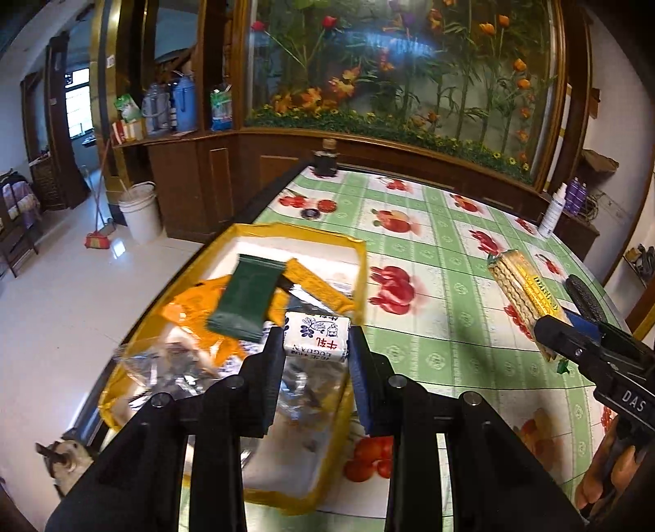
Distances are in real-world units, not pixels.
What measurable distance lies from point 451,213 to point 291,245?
39.4 centimetres

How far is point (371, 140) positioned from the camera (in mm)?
1125

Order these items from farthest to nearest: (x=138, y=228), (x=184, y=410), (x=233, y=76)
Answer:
(x=138, y=228)
(x=233, y=76)
(x=184, y=410)

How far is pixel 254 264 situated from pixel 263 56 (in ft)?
4.56

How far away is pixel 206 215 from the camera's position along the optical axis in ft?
4.79

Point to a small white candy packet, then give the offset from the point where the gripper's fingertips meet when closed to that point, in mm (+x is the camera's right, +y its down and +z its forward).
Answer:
(317, 336), offset (1, -3, -17)

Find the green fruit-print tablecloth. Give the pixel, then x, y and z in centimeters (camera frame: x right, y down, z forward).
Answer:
(441, 253), at (21.0, -2.4, 38.0)

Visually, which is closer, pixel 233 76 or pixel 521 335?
pixel 521 335

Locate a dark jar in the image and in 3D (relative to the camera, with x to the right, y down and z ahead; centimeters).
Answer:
(325, 161), at (2.6, -26.1, 58.1)

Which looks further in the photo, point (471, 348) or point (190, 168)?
point (190, 168)

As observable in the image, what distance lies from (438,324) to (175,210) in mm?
1680

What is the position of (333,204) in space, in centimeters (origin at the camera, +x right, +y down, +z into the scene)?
(3.4, -11.9, 46.3)

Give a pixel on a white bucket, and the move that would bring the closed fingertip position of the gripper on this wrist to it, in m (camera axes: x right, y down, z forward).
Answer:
[141, 210], offset (-1.213, -0.440, 1.299)

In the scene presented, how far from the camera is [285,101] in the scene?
3.754 feet

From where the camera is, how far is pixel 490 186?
3.593ft

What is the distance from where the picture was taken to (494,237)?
1.469ft

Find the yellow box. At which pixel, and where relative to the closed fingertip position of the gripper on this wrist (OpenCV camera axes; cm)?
(294, 233), offset (-2.7, -8.0, 19.8)

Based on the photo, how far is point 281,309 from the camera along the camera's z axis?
22.5 centimetres

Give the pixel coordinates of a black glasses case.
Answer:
[588, 301]

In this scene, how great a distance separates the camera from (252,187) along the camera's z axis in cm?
144.3

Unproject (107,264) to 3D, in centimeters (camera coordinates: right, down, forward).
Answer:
(-151.3, -3.2, 138.0)

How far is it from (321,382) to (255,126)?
1419 mm

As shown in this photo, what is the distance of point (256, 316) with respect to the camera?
20.9 centimetres
